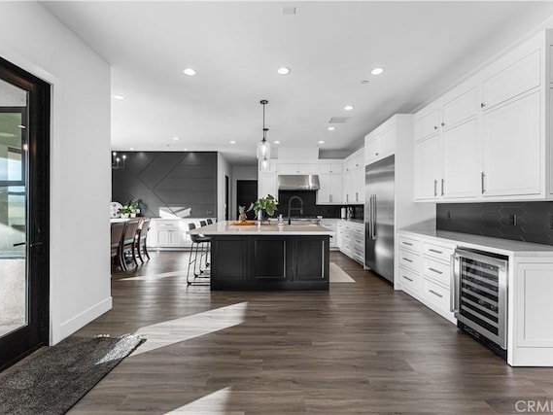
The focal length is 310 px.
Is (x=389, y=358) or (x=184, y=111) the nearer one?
(x=389, y=358)

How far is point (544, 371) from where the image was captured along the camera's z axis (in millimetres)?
2286

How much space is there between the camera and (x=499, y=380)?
2.16 m

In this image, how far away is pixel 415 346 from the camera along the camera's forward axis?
266cm

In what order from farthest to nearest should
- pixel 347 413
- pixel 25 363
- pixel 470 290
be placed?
pixel 470 290
pixel 25 363
pixel 347 413

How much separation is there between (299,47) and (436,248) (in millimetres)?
2596

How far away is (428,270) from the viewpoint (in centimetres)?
368

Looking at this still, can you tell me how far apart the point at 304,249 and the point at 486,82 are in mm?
2813

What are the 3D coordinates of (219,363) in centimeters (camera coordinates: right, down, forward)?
(-43, 118, 233)

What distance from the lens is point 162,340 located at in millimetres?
2735

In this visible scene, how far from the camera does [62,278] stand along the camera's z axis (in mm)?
2706

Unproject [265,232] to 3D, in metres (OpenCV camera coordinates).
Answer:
(-0.15, 0.34, 4.22)

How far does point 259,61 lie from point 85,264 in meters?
2.78

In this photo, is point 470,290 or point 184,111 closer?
point 470,290

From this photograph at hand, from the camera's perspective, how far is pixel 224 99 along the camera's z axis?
459 centimetres

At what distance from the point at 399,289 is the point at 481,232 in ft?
4.46

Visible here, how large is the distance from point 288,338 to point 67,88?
3.02m

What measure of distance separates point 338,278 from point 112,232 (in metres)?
3.93

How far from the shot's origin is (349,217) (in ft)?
26.4

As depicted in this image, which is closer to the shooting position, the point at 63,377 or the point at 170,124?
the point at 63,377

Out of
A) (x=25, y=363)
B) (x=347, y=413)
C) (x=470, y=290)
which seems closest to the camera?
(x=347, y=413)

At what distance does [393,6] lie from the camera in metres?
2.46

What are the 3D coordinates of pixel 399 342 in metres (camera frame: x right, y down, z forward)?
(1.08, 1.18, 2.73)
